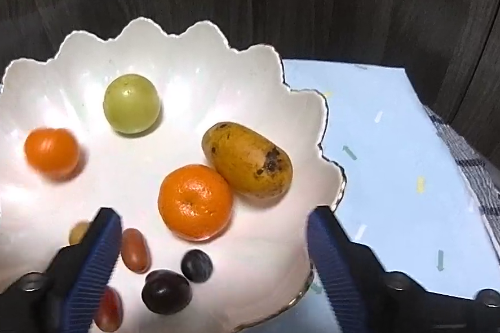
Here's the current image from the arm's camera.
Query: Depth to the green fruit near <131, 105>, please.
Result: ~263 millimeters.
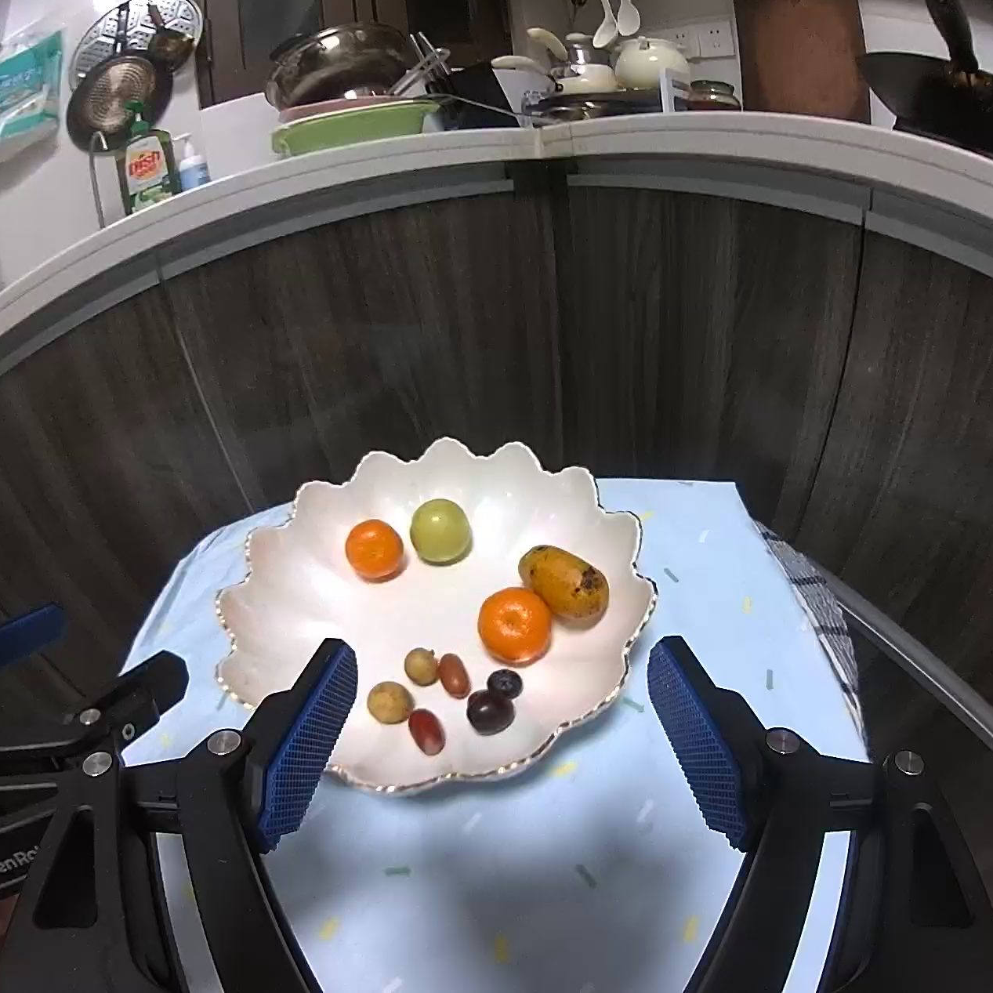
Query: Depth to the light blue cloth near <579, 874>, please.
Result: ~198 millimeters.
